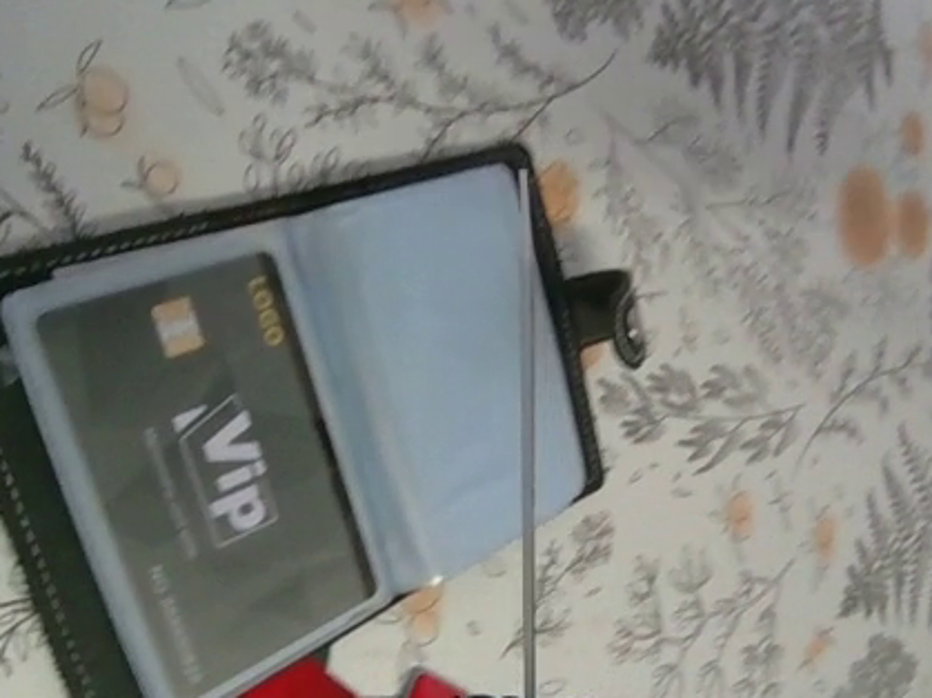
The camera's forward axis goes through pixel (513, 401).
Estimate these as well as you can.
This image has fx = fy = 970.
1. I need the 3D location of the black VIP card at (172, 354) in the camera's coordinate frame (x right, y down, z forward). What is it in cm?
(-7.1, -1.0, 20.0)
